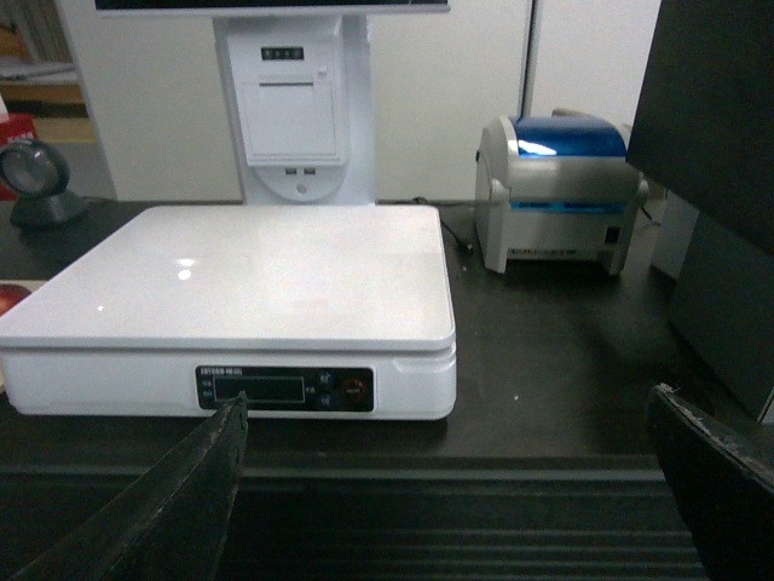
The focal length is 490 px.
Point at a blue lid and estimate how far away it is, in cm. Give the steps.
Position in the image: (547, 144)
Edge pixels: (517, 136), (619, 136)
Size in the image = 619 - 517 = 102 px
Physical size ~ 11.9 cm
Distance = focal length * physical size / size in the image = 490 * 11.9 / 102 = 57.2 cm
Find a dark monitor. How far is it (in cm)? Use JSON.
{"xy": [703, 133], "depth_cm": 37.6}
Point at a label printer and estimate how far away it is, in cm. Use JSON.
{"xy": [560, 194], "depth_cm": 57.4}
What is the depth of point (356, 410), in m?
0.379
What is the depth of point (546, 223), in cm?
59.6
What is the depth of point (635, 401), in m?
0.425
